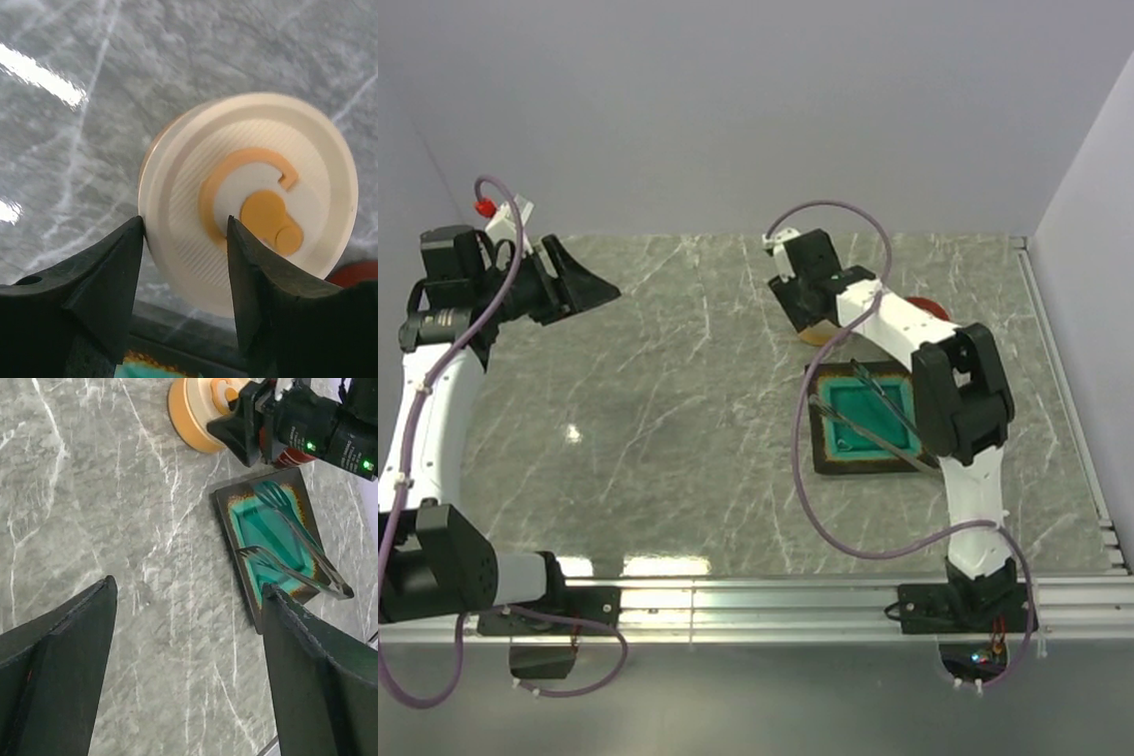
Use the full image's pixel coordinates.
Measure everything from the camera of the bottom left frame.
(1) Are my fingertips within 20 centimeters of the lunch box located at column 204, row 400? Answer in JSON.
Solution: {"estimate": false}
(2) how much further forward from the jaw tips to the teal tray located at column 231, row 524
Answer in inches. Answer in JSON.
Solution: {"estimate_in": 11.4}
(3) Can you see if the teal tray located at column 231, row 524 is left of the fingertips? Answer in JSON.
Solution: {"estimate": false}
